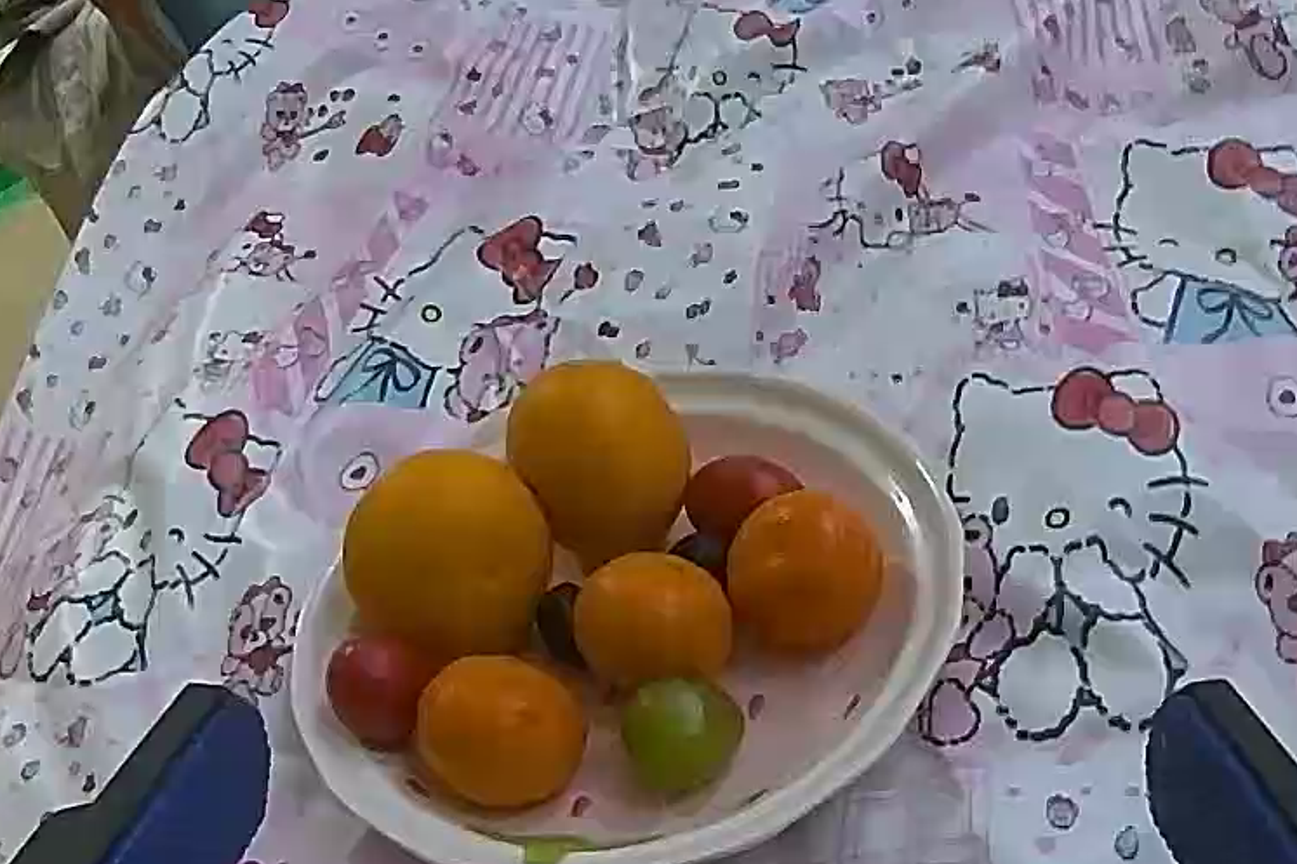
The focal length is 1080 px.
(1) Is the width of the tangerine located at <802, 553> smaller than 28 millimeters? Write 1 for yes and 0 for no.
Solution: 0
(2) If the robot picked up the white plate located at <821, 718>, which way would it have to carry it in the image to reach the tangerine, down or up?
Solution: Up.
